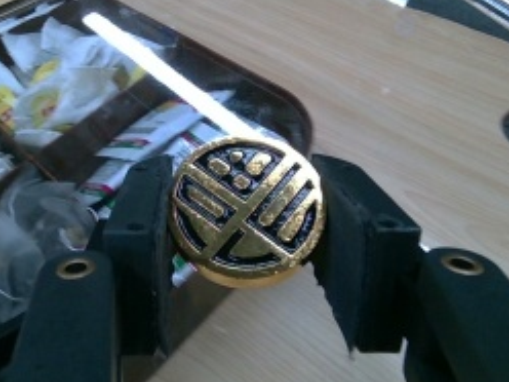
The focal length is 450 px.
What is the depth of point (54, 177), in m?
0.256
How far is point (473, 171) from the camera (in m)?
0.289
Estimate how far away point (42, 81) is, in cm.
29.6
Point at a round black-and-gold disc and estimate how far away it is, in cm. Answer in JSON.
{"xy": [247, 200], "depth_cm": 9.1}
